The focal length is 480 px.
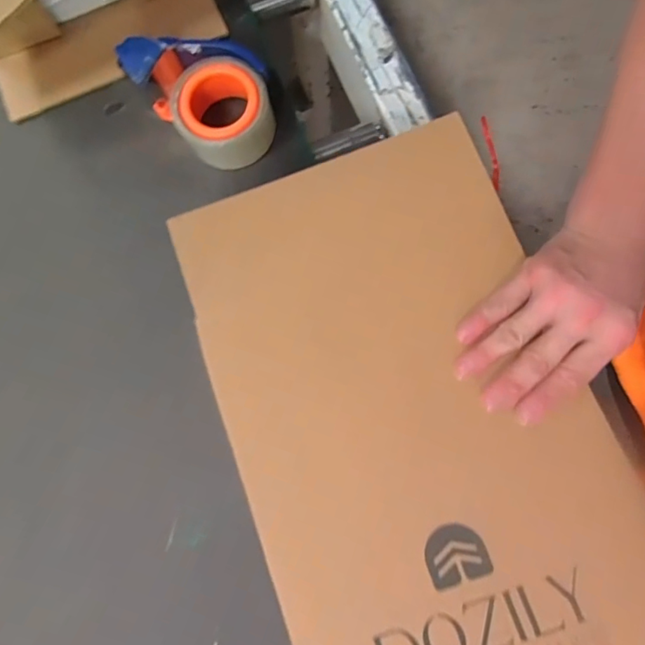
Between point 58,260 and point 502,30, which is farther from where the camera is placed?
point 502,30

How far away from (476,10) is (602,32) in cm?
36.7

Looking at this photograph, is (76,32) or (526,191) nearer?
(76,32)

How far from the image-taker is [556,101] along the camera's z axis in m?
1.317

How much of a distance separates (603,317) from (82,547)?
541 millimetres

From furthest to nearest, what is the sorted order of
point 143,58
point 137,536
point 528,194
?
point 528,194, point 137,536, point 143,58

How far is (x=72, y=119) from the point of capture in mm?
488

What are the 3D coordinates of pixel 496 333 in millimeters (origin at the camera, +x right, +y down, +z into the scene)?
(121, 6, 339)

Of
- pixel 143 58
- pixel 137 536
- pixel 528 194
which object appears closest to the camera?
pixel 143 58

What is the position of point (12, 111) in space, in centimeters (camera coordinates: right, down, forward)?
(-32.2, -22.0, 48.3)

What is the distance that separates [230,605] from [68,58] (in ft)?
1.975

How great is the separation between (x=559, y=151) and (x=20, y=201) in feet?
4.340

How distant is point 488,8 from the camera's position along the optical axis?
54.24 inches

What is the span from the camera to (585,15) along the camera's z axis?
4.397ft

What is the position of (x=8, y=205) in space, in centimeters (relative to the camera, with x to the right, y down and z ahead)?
(-32.8, -12.3, 49.6)

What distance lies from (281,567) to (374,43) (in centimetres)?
49.8

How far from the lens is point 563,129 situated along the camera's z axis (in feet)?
4.326

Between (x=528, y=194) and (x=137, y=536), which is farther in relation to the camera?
(x=528, y=194)

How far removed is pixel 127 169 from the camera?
0.497m

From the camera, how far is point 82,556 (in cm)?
53.1

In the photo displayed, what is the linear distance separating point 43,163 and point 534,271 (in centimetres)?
48.6

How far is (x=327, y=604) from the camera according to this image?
0.349m

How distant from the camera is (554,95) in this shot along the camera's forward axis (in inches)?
51.69
